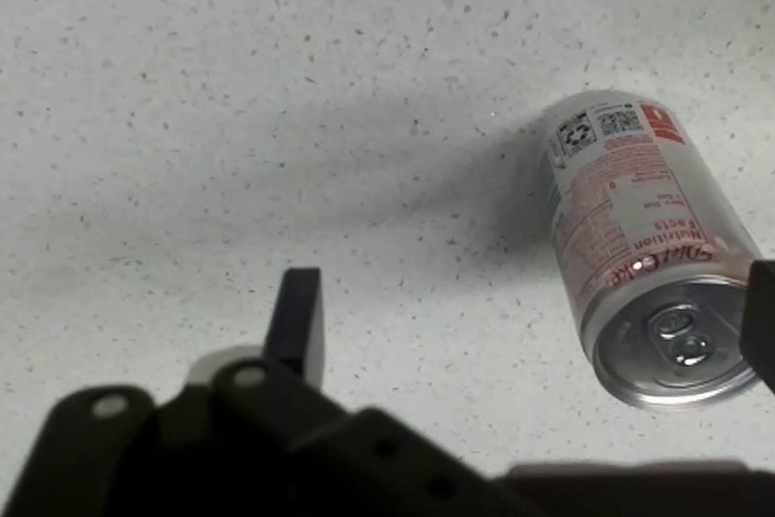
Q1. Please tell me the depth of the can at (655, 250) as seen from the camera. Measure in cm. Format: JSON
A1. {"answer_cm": 21.7}

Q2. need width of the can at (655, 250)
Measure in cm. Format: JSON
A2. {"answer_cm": 5.3}

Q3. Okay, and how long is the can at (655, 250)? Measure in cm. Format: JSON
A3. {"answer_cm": 11.1}

